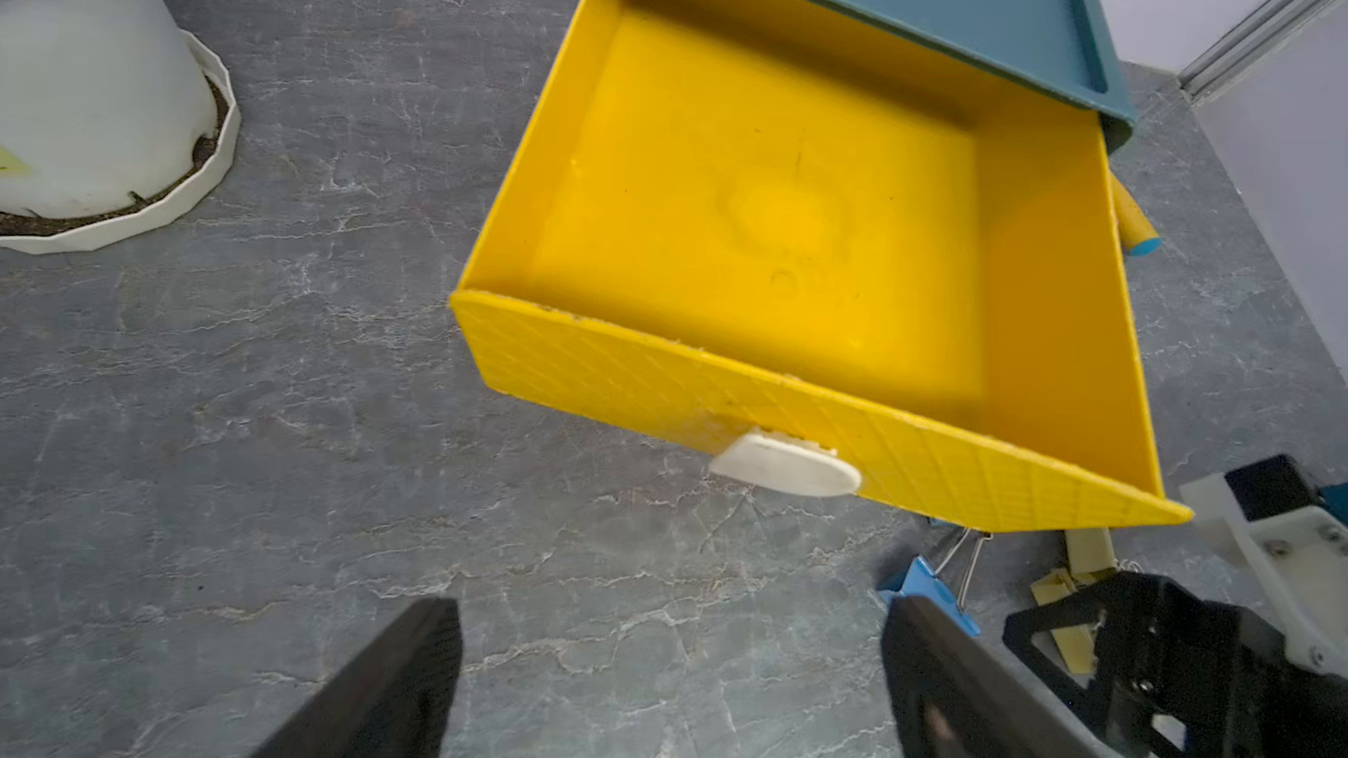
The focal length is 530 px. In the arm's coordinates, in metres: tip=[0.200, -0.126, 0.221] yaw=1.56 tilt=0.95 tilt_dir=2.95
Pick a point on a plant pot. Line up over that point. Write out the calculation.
Plant pot: at (53, 68)
Spot straight below the gripper: (564, 612)
Error right in the picture ≈ -0.263 m
Error up in the picture ≈ 0.218 m
Picture right, in the arm's axes = (cos(yaw), sin(yaw)) = (cos(1.56), sin(1.56)) = (0.011, 1.000)
Picture up, in the arm's axes = (-sin(yaw), cos(yaw)) = (-1.000, 0.011)
Move = error right × picture right + error up × picture up = -0.263 × (0.011, 1.000) + 0.218 × (-1.000, 0.011) = (-0.221, -0.261) m
New position = tip + move = (0.200, -0.126) + (-0.221, -0.261) = (-0.021, -0.387) m
Distance to move = √((-0.221)² + (-0.261)²) = 0.342 m
Lined up before moving (within 0.02 m)? 0.342 ≥ 0.02, so no
